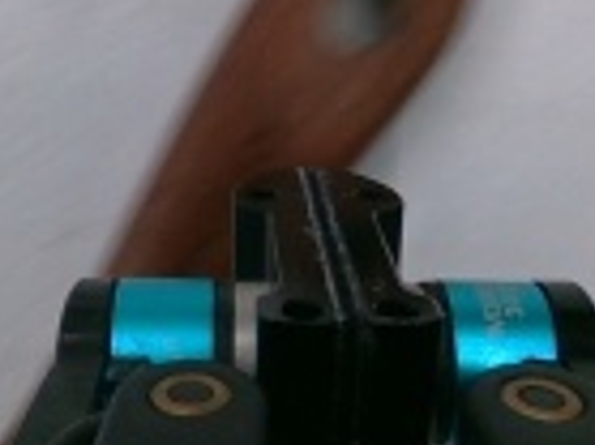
Question: How far is the brown wooden spoon located at (318, 83) from where the picture was taken? Write numbers in words.
Answer: eleven centimetres

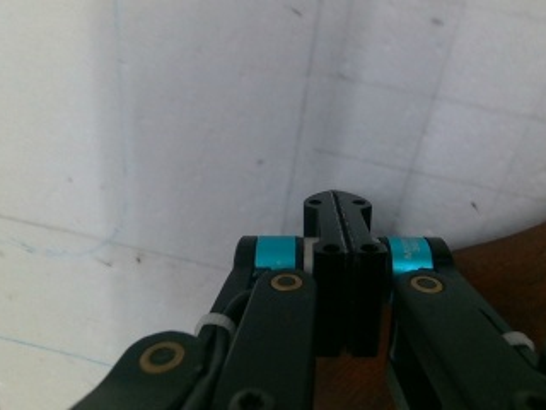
Question: How far is pixel (302, 166) from where the picture was taken? Write numbers in words.
Answer: ten centimetres

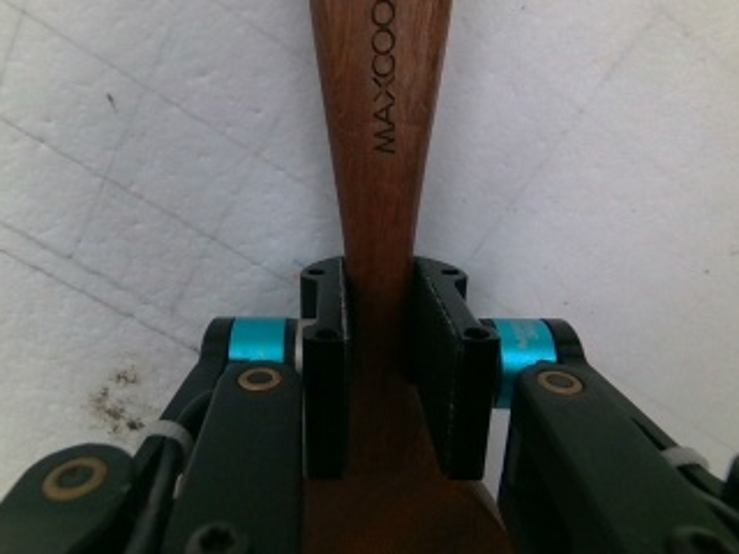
Question: How far is pixel (386, 331) from where the picture was taken? Write numbers in words.
Answer: nine centimetres

